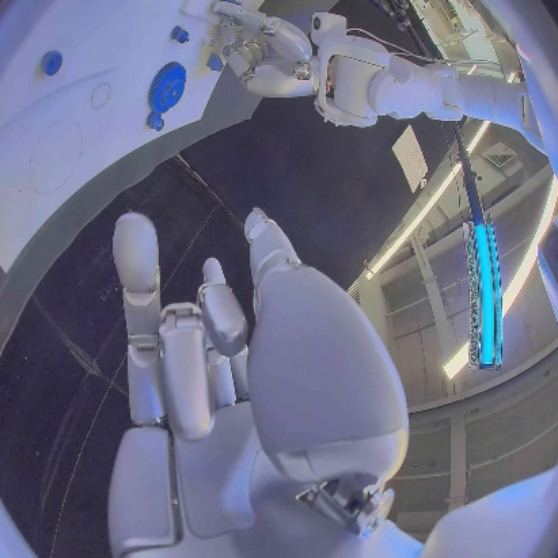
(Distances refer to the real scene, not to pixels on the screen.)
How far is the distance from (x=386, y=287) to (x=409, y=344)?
2.715ft

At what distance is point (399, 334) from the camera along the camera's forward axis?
8.189 feet

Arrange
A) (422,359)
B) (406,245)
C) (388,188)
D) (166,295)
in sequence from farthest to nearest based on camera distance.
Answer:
(406,245) > (422,359) > (388,188) > (166,295)

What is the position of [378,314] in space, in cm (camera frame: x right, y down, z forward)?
(140.4, 38.4, 236.1)

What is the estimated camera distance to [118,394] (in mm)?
440

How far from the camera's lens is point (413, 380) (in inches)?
80.61

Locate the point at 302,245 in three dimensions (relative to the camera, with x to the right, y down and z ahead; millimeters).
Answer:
(141, -166, 1108)

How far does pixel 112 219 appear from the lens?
51.3 centimetres

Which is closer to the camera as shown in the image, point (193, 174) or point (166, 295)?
point (166, 295)

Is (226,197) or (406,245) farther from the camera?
(406,245)

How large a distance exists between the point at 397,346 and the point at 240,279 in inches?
106.46

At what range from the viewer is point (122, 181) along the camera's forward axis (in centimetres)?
20.7

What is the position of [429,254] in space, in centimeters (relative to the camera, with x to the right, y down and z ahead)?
(250.1, -35.3, 245.4)

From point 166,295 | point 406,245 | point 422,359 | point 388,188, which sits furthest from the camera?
point 406,245

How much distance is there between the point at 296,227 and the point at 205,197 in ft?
1.73

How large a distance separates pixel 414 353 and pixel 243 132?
9.841 feet

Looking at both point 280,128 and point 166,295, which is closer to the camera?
point 166,295

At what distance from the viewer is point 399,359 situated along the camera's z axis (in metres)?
2.34

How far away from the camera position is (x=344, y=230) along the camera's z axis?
1090 mm

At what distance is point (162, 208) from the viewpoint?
0.68 metres

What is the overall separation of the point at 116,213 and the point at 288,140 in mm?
858

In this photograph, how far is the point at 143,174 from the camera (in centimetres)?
25.3

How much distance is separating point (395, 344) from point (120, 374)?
3.21 meters
